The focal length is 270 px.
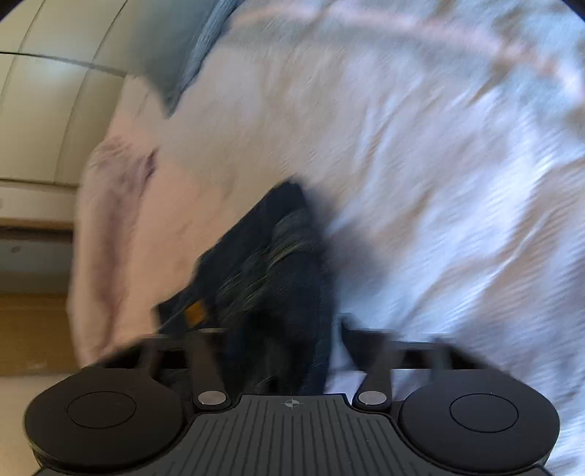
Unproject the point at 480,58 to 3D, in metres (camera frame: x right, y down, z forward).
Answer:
(0.138, -0.144, 0.122)

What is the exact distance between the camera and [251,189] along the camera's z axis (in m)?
0.278

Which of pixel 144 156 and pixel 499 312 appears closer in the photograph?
pixel 499 312

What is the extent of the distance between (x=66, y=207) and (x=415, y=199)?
6.592 ft

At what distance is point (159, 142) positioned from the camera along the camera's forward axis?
42.8 cm

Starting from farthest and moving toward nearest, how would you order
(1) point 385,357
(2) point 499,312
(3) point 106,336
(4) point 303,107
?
1. (3) point 106,336
2. (4) point 303,107
3. (2) point 499,312
4. (1) point 385,357

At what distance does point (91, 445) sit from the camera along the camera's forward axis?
1.37 inches

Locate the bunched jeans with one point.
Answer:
(277, 264)

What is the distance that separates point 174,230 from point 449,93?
390 mm

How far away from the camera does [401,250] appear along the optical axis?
0.172 meters

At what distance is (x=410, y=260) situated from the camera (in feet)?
0.553

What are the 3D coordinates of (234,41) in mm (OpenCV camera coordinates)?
(-81, -311, 299)

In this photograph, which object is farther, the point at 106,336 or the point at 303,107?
the point at 106,336

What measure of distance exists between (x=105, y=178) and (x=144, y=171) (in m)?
0.164

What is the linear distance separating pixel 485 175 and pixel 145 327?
21.89 inches

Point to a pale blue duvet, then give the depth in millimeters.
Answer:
(438, 182), 154 millimeters

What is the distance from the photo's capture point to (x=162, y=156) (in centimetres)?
42.0

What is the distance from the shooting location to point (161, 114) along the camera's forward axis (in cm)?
42.9

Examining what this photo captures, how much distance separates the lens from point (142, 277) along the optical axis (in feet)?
1.528

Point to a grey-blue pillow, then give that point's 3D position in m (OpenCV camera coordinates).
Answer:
(175, 55), at (-0.187, -0.328, 0.328)
